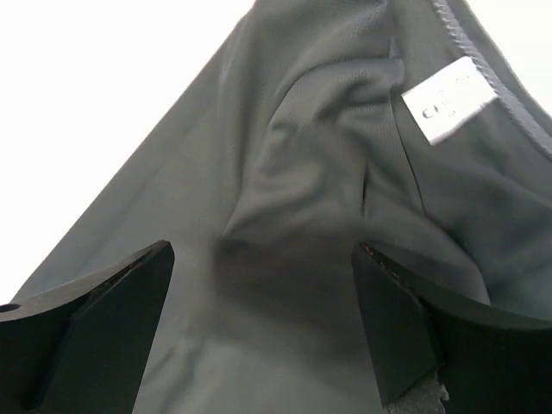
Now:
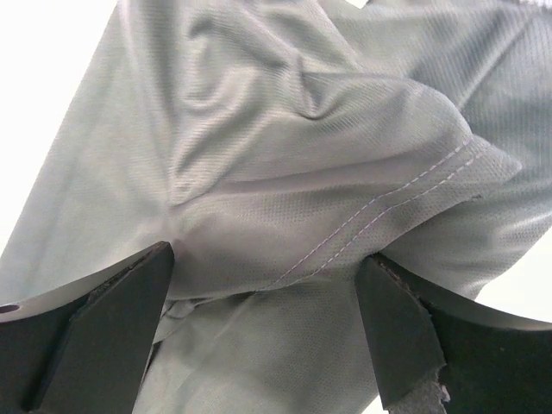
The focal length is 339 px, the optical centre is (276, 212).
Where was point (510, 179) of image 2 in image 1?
out of view
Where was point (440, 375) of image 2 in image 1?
on the gripper
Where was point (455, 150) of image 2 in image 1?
out of view
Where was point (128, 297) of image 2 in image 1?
on the gripper
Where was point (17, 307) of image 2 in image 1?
on the gripper
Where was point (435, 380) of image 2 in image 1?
on the gripper
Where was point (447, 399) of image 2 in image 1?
on the gripper
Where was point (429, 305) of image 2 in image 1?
on the gripper
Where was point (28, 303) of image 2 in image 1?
on the gripper
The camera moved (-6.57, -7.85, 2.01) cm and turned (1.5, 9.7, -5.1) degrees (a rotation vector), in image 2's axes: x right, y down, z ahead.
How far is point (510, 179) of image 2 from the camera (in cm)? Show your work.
In image 1: out of view, so can't triangulate
Depth ≈ 12.7 cm
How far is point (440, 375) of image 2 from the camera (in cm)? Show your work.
In image 1: it moves with the camera, so can't triangulate
Depth ≈ 7.1 cm
